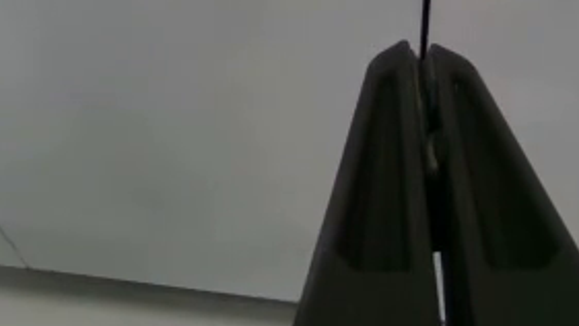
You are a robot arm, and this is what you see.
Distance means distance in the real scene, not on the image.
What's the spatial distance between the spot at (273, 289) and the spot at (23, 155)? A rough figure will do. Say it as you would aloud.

Twenty-five centimetres

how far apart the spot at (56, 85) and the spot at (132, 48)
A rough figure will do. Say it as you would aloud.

Eight centimetres

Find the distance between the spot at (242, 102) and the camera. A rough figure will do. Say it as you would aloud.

Forty-four centimetres

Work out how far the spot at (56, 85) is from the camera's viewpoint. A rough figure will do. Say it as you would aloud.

Forty-seven centimetres

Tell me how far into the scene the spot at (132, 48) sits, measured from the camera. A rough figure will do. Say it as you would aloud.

Forty-two centimetres

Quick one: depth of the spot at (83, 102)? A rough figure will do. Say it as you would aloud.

Forty-eight centimetres

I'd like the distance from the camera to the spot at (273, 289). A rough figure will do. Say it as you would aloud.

Sixty-six centimetres

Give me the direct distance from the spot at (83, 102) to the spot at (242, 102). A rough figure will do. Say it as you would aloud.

Twelve centimetres

